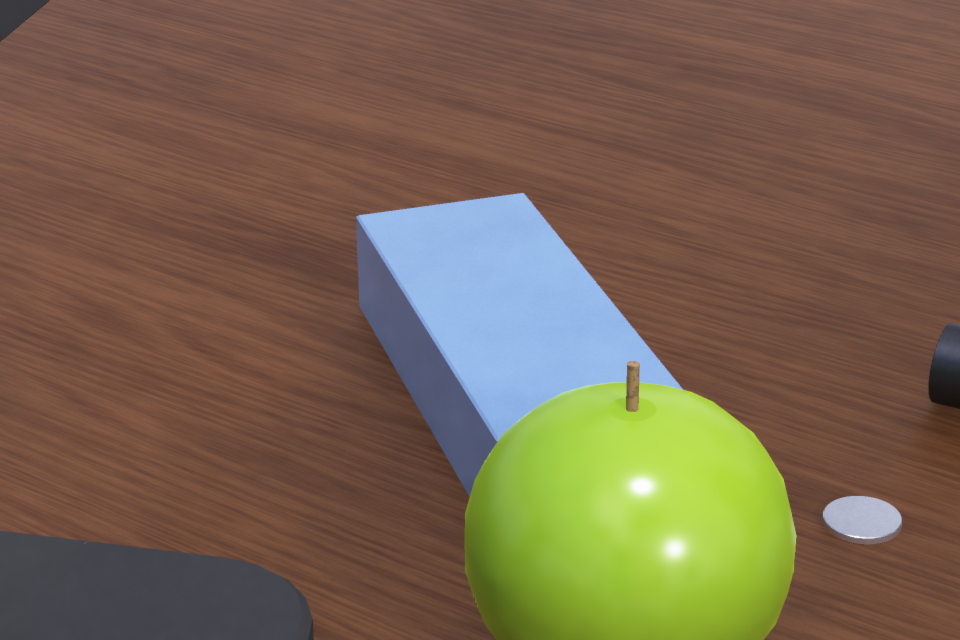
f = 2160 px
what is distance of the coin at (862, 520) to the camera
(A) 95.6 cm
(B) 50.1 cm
(B)
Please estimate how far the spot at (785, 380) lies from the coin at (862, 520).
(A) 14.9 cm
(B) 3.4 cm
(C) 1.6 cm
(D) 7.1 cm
(D)
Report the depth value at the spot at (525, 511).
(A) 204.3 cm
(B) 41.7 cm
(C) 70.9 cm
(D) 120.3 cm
(B)
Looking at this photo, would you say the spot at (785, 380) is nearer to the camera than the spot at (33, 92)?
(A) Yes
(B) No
(A)
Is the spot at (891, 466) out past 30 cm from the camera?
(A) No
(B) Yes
(B)
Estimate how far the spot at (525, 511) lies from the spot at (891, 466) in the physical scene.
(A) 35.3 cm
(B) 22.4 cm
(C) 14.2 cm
(C)
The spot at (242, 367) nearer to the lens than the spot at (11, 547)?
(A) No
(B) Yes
(A)
